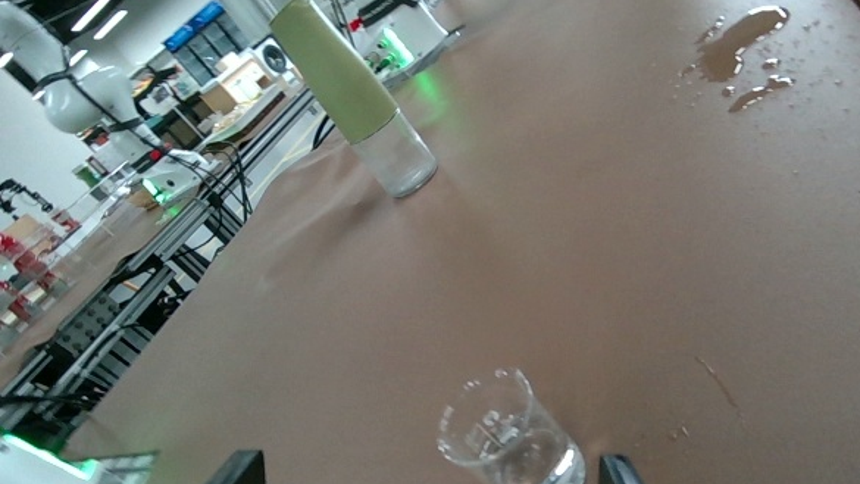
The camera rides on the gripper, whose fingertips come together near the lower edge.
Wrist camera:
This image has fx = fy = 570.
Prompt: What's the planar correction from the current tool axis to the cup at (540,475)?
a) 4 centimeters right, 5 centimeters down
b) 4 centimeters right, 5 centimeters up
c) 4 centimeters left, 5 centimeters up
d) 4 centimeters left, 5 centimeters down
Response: a)

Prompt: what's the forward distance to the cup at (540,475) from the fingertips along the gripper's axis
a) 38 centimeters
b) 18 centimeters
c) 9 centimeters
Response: c)

